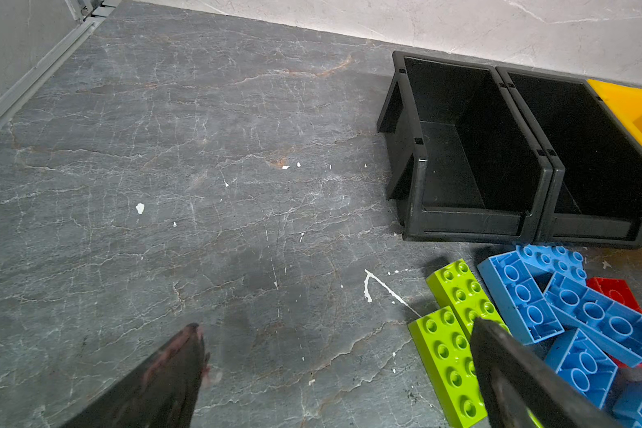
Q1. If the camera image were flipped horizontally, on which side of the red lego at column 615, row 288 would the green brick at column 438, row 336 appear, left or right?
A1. Right.

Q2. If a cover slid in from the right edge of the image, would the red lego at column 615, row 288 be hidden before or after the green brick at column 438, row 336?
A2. Before.

